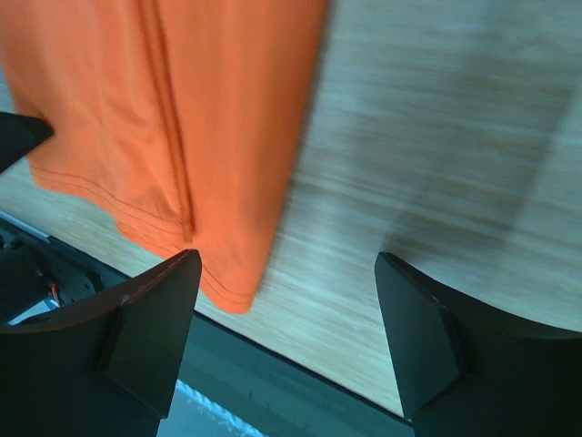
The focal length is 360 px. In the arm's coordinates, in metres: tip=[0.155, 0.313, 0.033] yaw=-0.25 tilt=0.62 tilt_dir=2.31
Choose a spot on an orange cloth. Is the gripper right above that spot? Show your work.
Orange cloth: at (170, 99)
Where the gripper would land: (311, 235)
Error right in the image ≈ -0.071 m
Error up in the image ≈ 0.054 m
Image right, in the arm's axes = (cos(yaw), sin(yaw)) = (cos(-0.25), sin(-0.25)) = (0.969, -0.247)
Image up, in the arm's axes = (-sin(yaw), cos(yaw)) = (0.247, 0.969)
Move = error right * image right + error up * image up = -0.071 * (0.969, -0.247) + 0.054 * (0.247, 0.969) = (-0.055, 0.070) m
New position = tip + move = (0.155, 0.313) + (-0.055, 0.070) = (0.100, 0.383) m
Distance to move = sqrt((-0.055)^2 + 0.070^2) = 0.089 m
Lined up (within 0.02 m)? 0.089 >= 0.02, so no
